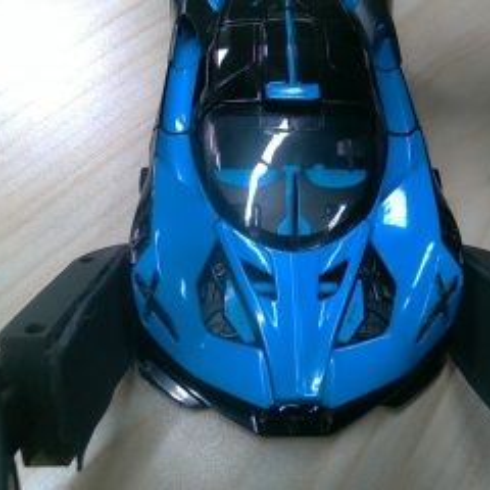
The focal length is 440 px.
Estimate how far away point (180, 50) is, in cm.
10.0
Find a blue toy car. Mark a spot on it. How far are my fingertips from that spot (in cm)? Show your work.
Where the fingertips would meet: pixel (283, 274), depth ≈ 11.4 cm
Blue toy car: pixel (297, 280), depth ≈ 7.8 cm
Forward = object depth − fingertip depth = 7.8 − 11.4 = -3.6 cm
Right of the fingertips ≈ 0.0 cm
Down from the fingertips ≈ -0.1 cm
Straight-line distance = √(forward² + right² + down²) = √((-3.6)² + 0.0² + (-0.1)²) = 3.6 cm
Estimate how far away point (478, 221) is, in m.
0.121
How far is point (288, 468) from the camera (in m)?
0.092
